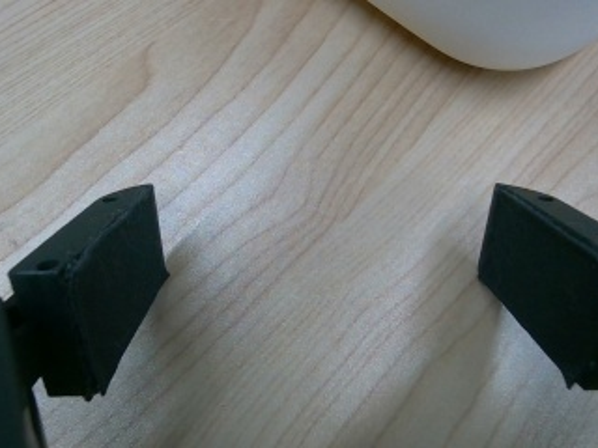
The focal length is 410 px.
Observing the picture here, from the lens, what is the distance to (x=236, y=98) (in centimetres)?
12.4

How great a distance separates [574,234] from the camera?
0.219ft

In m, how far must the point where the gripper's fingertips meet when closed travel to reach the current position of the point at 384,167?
0.02

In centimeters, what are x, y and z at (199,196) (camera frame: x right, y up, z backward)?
(-2.7, 0.7, -11.1)

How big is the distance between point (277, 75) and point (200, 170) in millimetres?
40

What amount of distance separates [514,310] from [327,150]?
0.208 ft

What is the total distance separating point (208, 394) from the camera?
3.58 inches

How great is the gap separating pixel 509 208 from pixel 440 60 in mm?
71

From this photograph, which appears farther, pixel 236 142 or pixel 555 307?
pixel 236 142

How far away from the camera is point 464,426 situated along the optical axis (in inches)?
3.51

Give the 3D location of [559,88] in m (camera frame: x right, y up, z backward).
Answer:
(0.084, 0.043, -0.129)

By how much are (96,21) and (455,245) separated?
0.14m

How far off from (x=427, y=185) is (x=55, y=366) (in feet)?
0.31

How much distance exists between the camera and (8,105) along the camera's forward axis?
0.12 m

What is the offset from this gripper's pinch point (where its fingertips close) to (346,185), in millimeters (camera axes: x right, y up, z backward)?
(8, 6, -5)

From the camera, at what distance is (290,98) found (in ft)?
0.41

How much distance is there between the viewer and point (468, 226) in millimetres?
109

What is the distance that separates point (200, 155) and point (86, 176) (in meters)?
0.03

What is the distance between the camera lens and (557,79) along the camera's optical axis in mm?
131

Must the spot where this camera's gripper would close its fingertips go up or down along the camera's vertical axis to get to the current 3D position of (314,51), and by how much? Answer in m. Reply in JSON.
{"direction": "up", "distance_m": 0.052}

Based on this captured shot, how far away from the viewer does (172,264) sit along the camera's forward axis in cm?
10.3

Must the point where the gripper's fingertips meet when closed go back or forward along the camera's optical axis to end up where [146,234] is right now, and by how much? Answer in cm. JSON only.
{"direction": "back", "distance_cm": 2.1}

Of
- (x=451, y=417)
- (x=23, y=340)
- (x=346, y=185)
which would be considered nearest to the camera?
(x=23, y=340)

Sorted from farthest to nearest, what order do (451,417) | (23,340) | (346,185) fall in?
(346,185) → (451,417) → (23,340)

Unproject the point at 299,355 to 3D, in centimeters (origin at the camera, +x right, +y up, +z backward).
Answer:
(0.0, -3.1, -9.5)

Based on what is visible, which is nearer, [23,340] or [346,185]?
[23,340]
